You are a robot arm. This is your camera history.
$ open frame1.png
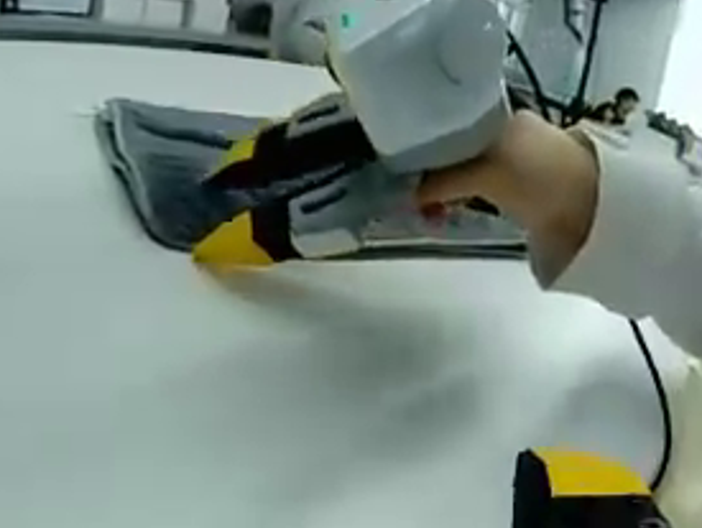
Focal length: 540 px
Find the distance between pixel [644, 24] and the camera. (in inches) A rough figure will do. 209
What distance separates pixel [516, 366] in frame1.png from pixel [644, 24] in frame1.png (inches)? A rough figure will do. 265
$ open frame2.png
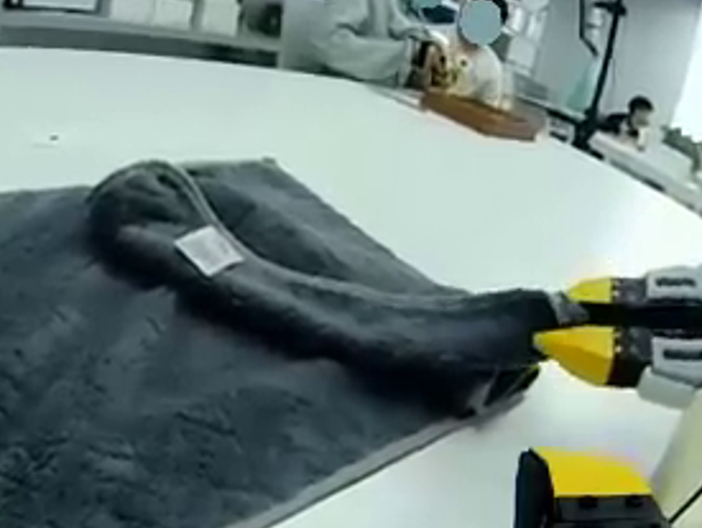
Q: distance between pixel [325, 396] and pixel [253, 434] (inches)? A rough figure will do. 2
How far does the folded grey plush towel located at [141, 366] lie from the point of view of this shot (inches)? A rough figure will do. 10
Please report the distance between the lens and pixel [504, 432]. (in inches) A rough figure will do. 12
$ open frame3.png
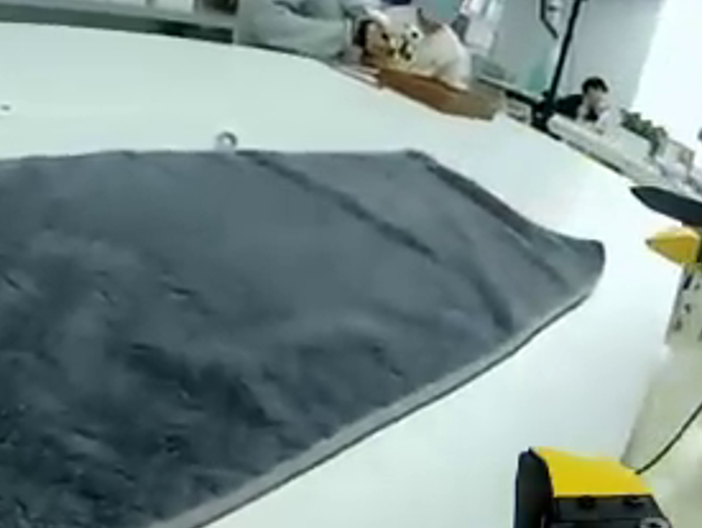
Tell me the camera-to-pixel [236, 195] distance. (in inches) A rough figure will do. 17
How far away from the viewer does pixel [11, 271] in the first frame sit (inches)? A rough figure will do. 9
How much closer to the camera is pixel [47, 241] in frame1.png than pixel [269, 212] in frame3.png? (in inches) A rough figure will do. 6
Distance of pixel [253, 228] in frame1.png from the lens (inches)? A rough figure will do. 11
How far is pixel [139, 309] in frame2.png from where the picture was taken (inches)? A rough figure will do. 11
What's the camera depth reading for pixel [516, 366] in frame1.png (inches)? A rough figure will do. 12
